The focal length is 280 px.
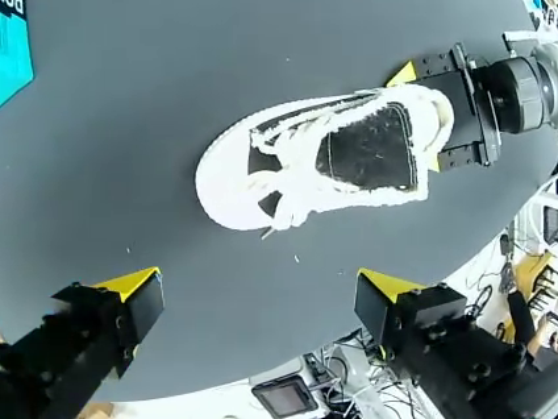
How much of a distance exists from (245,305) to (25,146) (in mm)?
314

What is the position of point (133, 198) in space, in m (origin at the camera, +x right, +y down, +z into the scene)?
(-0.144, -0.008, 0.250)

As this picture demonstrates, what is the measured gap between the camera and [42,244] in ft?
0.80

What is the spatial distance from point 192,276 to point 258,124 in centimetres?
17.1

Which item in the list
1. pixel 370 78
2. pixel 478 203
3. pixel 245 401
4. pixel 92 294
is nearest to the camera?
pixel 92 294

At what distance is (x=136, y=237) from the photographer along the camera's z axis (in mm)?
260

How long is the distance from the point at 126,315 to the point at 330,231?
0.792ft

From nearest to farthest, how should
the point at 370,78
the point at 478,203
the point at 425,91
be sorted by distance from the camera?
the point at 425,91, the point at 370,78, the point at 478,203

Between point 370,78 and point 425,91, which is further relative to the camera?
point 370,78

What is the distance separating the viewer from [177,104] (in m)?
0.24

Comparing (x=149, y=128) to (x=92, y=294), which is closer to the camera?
(x=92, y=294)

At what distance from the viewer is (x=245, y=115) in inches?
9.83

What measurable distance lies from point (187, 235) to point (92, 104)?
167 mm

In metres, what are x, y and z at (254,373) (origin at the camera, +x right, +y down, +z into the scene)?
(-0.029, 0.225, 0.332)

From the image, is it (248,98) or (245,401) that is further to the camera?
(245,401)

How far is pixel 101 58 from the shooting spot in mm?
208

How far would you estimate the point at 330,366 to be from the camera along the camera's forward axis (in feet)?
3.58

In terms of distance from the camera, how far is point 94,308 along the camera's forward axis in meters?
0.06

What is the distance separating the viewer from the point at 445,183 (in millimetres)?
310

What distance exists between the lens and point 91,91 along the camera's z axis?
215 millimetres

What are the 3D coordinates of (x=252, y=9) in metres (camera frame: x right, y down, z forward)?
(-0.024, -0.196, 0.223)

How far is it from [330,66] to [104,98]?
0.23 m

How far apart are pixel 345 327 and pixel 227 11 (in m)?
0.39
